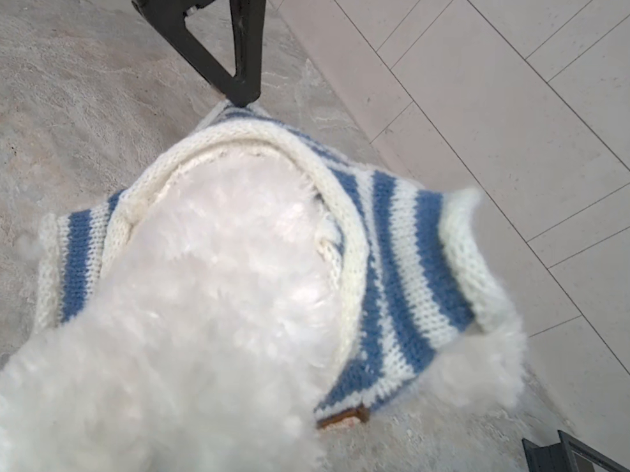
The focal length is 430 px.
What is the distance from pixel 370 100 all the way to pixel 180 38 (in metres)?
0.567

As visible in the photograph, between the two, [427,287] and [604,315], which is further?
[604,315]

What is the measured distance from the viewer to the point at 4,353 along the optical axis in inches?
9.09

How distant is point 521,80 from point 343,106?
227 millimetres

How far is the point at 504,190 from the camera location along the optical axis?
65.2cm

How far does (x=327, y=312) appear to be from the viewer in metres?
0.110

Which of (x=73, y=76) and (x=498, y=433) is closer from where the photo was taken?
(x=73, y=76)

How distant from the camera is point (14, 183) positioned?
0.947 feet

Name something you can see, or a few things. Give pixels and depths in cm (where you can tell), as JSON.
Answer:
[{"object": "bear", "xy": [203, 300]}, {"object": "shirt", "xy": [402, 273], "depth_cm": 12.9}]

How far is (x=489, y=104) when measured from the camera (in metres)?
0.646

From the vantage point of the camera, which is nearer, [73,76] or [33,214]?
[33,214]

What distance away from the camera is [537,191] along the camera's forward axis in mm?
630

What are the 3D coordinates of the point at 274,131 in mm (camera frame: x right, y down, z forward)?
(-14, -29, 129)

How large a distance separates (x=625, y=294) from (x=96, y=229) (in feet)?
2.011

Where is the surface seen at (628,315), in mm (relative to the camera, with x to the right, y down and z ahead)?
(334, 83, 601)

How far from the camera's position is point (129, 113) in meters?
0.408

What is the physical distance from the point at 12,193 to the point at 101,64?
19.8 centimetres

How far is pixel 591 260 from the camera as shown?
24.09 inches
